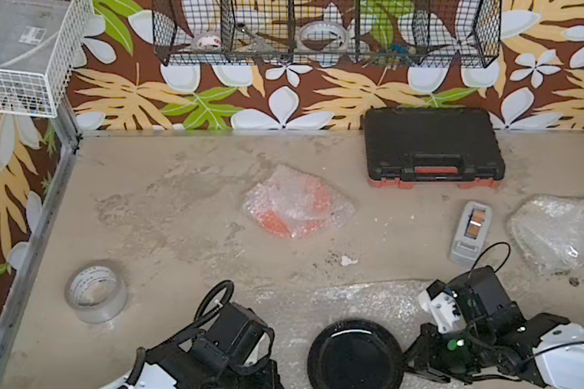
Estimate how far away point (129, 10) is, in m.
1.027
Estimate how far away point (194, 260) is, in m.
1.032
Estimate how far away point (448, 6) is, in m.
0.985
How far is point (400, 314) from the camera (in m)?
0.946
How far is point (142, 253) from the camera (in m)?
1.036
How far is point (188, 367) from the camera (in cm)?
63.3
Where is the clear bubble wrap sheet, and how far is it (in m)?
(289, 202), 1.053 m
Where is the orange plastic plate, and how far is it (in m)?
(296, 208), 1.038 m
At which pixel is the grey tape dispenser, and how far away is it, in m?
(471, 233), 1.020 m
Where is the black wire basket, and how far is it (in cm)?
(227, 3), 98.1 cm
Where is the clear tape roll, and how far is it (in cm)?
(97, 294), 98.3 cm
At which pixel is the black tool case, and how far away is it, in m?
(405, 146), 1.176 m
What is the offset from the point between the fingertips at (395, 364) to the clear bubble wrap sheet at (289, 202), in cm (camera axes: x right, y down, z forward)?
-17.1, -24.7, 18.3
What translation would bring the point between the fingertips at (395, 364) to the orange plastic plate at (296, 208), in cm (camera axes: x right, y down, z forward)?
-15.8, -23.6, 16.8
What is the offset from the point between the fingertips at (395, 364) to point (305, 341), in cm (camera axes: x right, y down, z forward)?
-14.1, -2.0, 5.8
